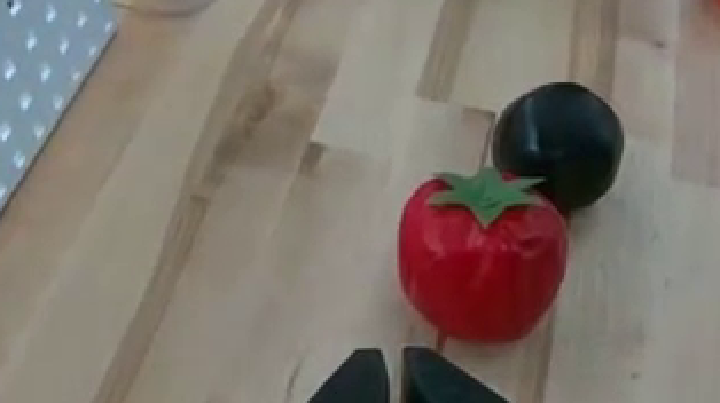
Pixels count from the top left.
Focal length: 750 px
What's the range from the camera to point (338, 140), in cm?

Roughly 37.5 centimetres from the viewpoint.

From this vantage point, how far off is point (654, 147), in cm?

About 37.5 centimetres.

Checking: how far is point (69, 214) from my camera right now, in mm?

The depth is 346 millimetres.

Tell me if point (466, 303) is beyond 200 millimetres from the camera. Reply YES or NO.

YES

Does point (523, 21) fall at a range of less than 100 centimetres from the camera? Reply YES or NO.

YES

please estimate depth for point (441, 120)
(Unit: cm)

Roughly 38.4 centimetres from the viewpoint.

